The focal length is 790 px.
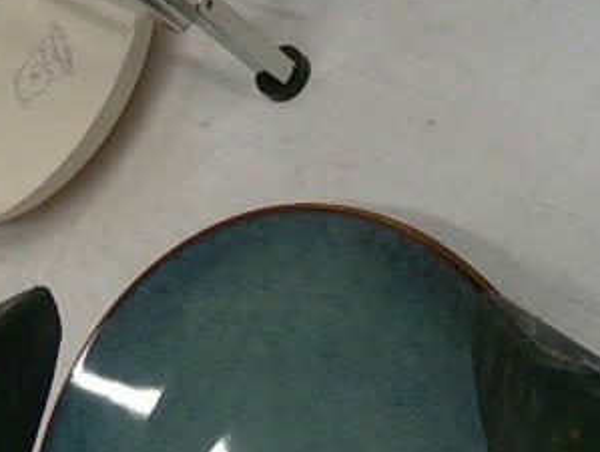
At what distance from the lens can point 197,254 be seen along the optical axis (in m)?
0.296

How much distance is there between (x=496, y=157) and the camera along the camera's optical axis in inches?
10.60

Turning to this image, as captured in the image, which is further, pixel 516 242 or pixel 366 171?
pixel 366 171

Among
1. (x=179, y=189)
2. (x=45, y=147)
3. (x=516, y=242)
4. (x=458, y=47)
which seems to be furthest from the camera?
(x=45, y=147)

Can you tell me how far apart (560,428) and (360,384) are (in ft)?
0.530

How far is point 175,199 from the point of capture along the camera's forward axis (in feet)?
1.147

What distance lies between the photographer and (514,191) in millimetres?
262

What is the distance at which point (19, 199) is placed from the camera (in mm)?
373

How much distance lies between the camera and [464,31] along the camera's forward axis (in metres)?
0.293

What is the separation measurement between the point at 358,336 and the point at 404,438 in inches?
1.45

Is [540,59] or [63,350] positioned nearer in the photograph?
[540,59]

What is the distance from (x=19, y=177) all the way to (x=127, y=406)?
0.169 metres

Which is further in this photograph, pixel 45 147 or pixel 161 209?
pixel 45 147

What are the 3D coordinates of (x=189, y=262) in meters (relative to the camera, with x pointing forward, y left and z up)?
(0.298, 0.042, -0.014)

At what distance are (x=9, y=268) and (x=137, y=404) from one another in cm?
14.0

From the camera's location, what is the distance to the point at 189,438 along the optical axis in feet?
0.956

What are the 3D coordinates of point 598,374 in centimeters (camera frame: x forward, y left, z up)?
(10.3, -3.9, -2.0)

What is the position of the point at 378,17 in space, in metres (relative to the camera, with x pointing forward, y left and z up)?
(0.318, -0.032, 0.084)

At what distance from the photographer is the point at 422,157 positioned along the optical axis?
0.286 metres

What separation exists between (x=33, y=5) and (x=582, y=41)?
1.075ft

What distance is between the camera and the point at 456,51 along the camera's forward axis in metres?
0.292

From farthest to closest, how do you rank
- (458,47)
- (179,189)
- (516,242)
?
(179,189) → (458,47) → (516,242)

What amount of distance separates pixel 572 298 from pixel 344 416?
3.26 inches
